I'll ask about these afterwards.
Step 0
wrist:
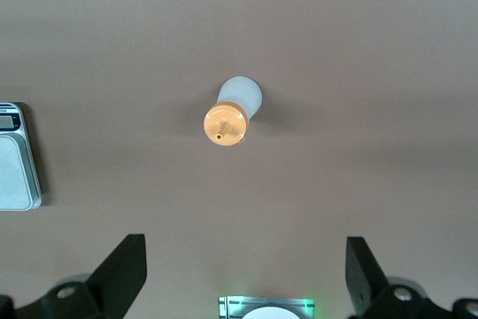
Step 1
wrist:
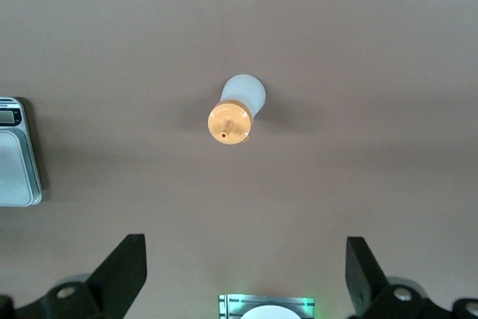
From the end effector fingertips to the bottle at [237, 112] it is 10.1 inches.
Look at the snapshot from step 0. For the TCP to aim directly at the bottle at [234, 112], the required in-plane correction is 1.2 inches to the left and 1.5 inches up.
